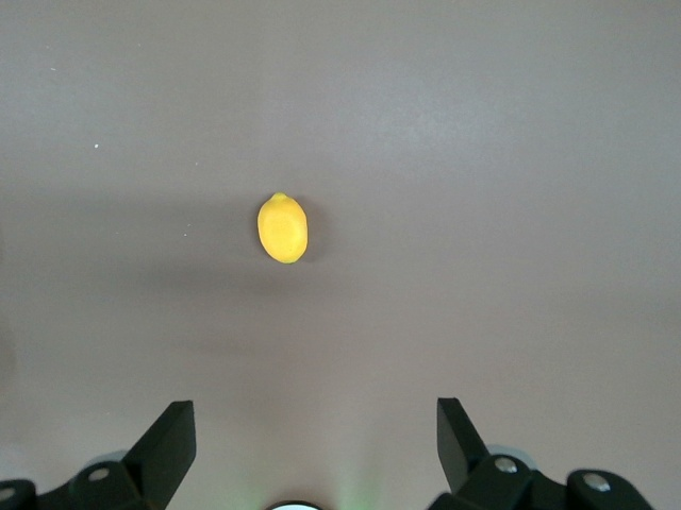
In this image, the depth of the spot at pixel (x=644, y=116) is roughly 52.5 cm.
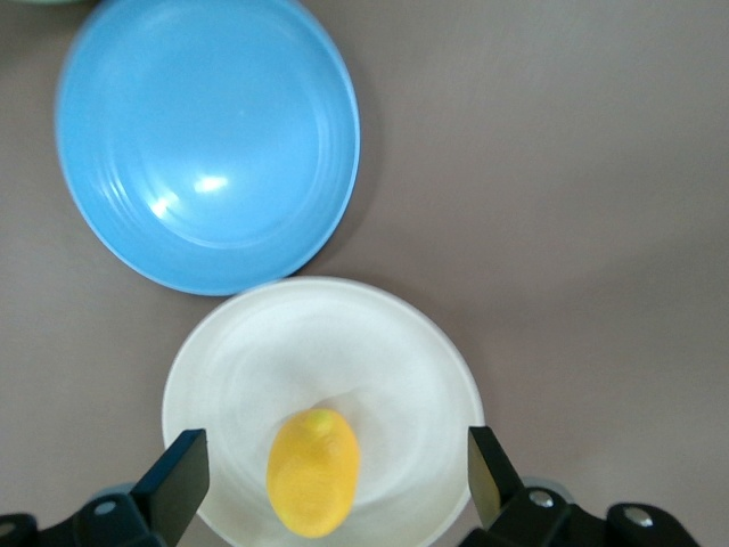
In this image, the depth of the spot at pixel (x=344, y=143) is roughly 28.1 cm.
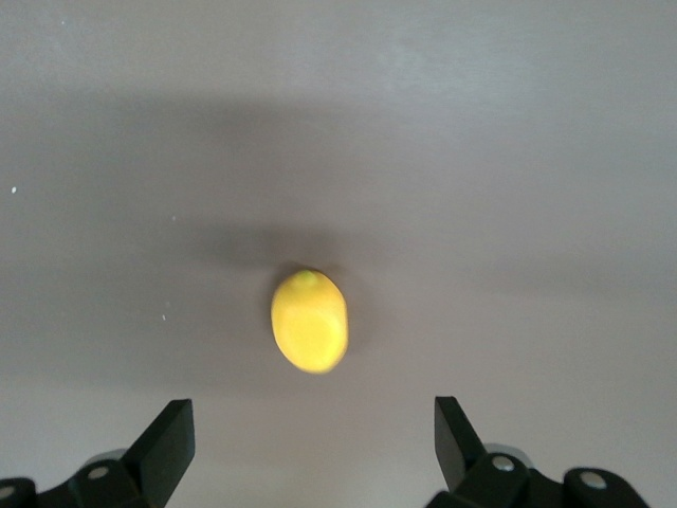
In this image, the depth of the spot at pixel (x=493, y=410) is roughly 41.3 cm.
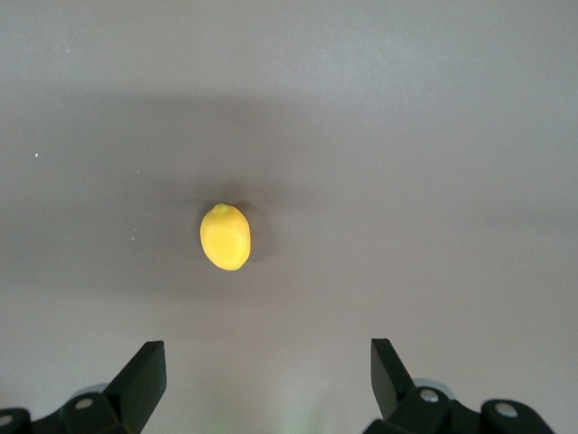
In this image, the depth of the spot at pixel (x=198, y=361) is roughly 56.9 cm.
